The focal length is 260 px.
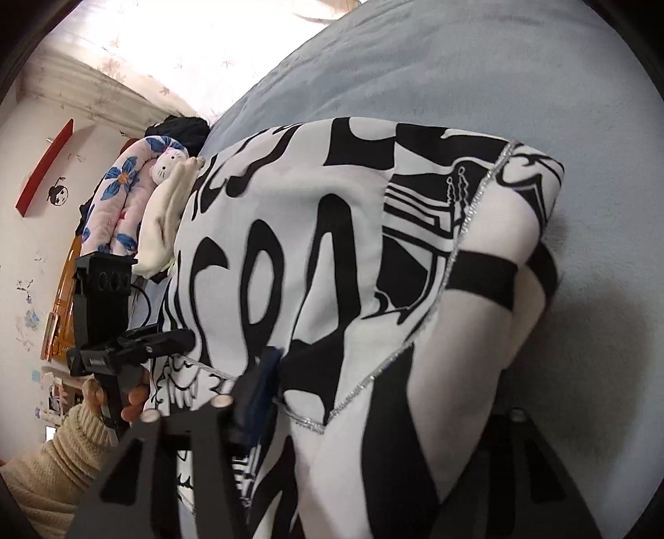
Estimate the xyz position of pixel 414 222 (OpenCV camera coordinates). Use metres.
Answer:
(0.036, -0.028, 0.104)

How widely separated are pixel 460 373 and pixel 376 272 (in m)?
0.060

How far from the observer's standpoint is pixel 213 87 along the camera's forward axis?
0.869 m

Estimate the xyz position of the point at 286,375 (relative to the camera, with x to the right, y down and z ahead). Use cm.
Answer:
(-2.2, 4.2, 11.2)

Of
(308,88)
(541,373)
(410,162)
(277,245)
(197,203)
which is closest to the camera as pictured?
(541,373)

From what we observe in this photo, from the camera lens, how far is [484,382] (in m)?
0.059

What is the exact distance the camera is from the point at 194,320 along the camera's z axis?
17.0 cm

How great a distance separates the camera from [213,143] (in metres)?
0.793

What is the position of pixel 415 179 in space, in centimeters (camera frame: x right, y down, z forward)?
(3.9, -5.1, 10.9)

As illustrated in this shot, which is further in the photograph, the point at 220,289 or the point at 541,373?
the point at 220,289

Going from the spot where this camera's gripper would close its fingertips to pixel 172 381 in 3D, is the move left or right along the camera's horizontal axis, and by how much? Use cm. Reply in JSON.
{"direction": "left", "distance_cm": 13.3}

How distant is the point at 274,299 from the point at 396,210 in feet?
0.254

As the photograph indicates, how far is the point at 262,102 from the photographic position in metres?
0.513

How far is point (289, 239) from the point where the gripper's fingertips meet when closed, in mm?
66

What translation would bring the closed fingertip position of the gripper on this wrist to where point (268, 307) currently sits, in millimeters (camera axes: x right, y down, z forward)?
(-37, -25, 9)

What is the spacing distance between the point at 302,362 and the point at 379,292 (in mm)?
46

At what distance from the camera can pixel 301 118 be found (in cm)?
31.6

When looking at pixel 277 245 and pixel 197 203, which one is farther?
pixel 197 203

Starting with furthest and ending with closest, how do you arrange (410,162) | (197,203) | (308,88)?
1. (308,88)
2. (197,203)
3. (410,162)

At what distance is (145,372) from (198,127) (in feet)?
4.391

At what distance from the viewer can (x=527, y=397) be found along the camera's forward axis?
7.7 centimetres

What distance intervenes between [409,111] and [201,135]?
127.8 centimetres

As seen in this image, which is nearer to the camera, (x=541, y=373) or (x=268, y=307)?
(x=541, y=373)

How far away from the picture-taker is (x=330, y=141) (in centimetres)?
12.7

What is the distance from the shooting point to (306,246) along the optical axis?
0.125m

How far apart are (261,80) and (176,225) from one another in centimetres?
79.7

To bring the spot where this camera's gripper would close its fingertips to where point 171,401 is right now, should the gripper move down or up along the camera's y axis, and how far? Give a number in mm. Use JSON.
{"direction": "down", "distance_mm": 58}
